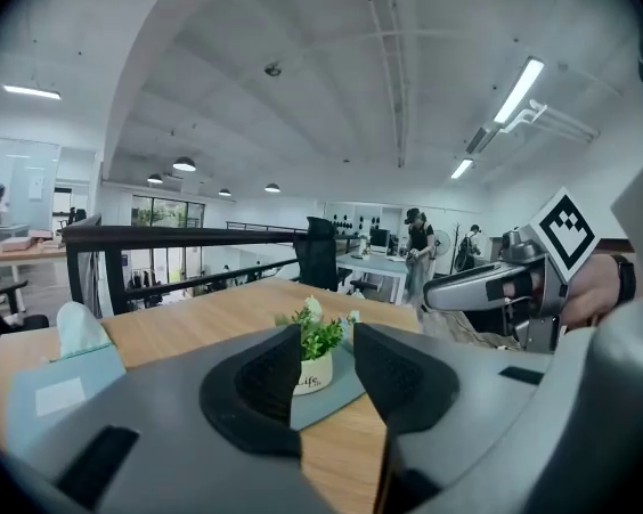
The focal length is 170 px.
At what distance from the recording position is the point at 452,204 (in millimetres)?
4411

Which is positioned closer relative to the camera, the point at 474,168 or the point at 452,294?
the point at 452,294

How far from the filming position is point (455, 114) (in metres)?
2.031

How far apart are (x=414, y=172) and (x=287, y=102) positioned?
428.7 cm

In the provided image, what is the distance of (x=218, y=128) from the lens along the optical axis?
3.345 metres

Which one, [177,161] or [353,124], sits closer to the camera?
[177,161]

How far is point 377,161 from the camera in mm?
5076

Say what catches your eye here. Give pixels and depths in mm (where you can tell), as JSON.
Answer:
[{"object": "tray", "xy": [343, 383]}, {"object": "potted flower", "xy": [314, 372], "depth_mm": 281}]

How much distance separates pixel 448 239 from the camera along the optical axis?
14.849 feet

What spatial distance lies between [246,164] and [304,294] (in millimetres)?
6845

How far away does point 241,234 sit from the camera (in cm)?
84.4

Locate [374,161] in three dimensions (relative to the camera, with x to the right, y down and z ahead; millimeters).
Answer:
(1780, -3194, 5106)

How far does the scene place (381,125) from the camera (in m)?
3.128

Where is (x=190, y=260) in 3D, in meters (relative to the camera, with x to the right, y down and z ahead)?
(-6.039, 0.245, 6.906)

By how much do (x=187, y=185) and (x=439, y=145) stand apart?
804.1 cm

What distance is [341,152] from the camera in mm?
4825

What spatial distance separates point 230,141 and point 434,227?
22.146 ft

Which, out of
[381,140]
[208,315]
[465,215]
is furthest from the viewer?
[465,215]
